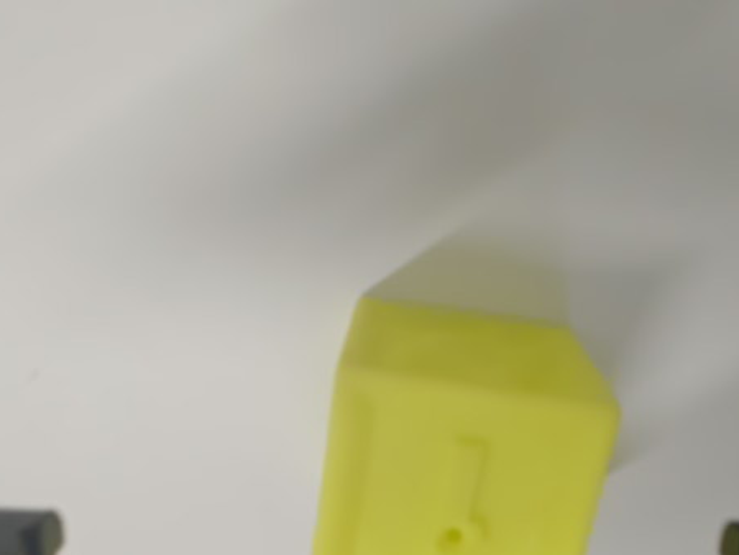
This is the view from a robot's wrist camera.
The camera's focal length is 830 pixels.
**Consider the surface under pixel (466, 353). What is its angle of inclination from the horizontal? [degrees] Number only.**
90

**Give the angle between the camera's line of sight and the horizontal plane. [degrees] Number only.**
76

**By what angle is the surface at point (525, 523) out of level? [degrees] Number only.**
5

